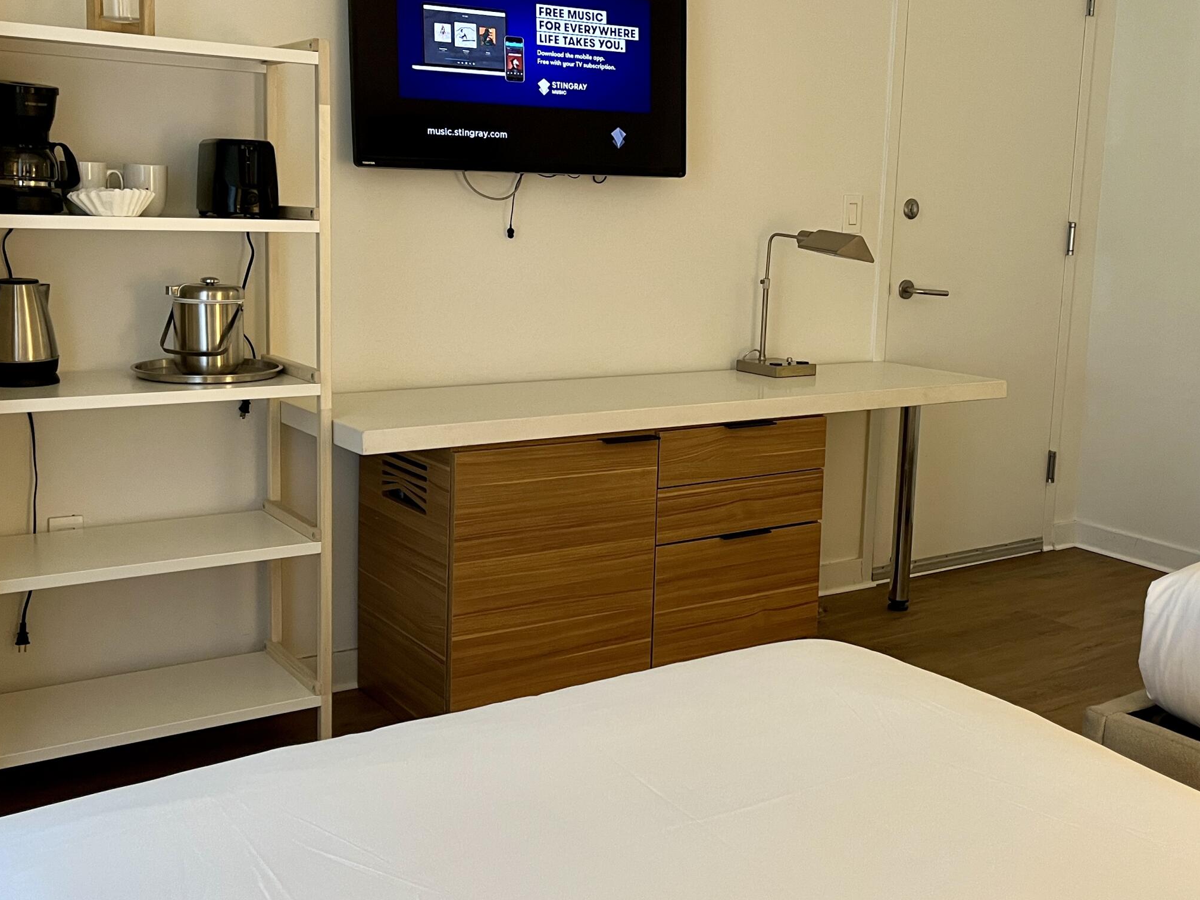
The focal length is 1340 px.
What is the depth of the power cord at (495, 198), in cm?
328.7
